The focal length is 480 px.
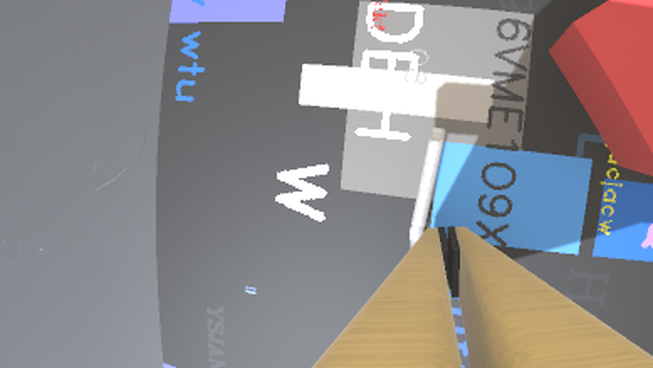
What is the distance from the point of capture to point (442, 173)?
142mm

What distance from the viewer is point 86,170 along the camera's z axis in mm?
189

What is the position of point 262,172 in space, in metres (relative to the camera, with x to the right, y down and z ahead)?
(-0.022, -0.004, 0.161)

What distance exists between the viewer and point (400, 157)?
0.145 m

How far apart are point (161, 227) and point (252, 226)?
41 mm

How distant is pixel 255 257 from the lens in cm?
16.6

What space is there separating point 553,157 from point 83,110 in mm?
183

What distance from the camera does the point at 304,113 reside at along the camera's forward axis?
0.154 m

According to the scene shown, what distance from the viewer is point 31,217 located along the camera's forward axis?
20.7 centimetres

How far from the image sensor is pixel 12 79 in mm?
203

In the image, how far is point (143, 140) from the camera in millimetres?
177

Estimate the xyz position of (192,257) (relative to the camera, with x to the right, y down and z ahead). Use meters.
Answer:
(-0.051, 0.028, 0.175)

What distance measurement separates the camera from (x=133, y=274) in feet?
0.612

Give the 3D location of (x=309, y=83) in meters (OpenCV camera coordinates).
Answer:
(-0.006, -0.032, 0.152)
